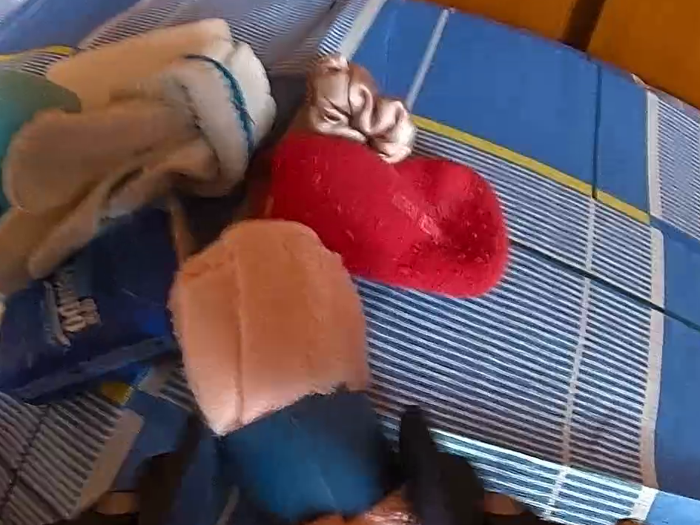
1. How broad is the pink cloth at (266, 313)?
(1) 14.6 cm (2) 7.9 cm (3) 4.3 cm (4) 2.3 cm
(3)
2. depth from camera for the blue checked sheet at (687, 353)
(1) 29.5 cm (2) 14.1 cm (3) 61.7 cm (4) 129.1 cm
(2)
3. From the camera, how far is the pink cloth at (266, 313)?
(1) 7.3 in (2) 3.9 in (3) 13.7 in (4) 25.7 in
(2)
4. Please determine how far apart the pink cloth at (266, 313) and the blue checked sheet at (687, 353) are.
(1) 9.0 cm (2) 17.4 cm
(2)
